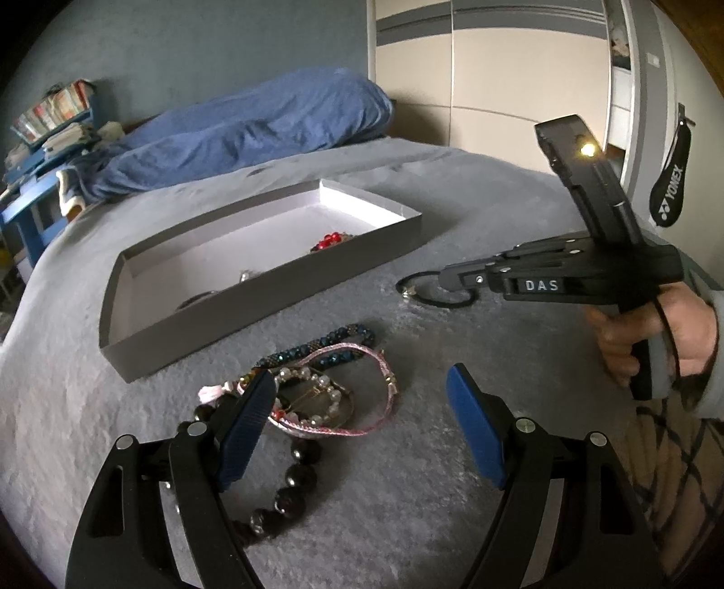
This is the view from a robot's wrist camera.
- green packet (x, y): can't see any green packet
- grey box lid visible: yes
